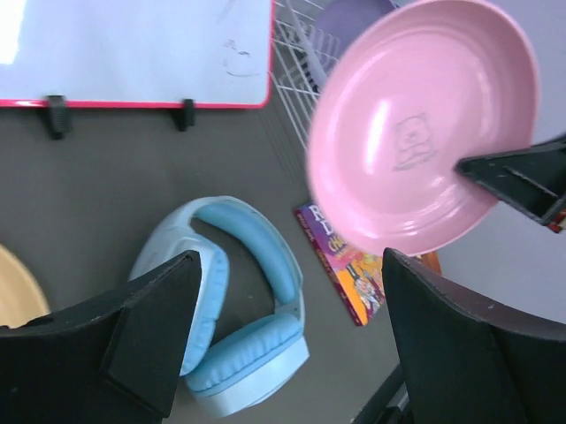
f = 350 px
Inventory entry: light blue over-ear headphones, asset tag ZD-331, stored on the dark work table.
Input: Is it point (383, 94) or point (82, 159) that's farther from the camera?
Output: point (82, 159)
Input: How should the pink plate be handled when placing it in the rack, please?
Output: Keep a steady grip on its rim and lower it gently between the wires so it doesn't slip or knock anything.
Input: How much distance separates the camera from point (478, 360)?
Output: 0.070 m
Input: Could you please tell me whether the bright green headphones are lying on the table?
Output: The headphones are lying on the table, but they are light blue rather than bright green.
Input: What distance is there between the headphones at pixel (290, 265) and point (478, 360)?
Output: 0.342 m
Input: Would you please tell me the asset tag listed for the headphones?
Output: The asset tag listed for the headphones is ZD-331.
Input: Order the headphones at pixel (290, 265) and point (455, 91) by distance to the camera: which is closest?
Output: point (455, 91)
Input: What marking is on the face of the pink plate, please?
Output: A small outlined cartoon-like drawing
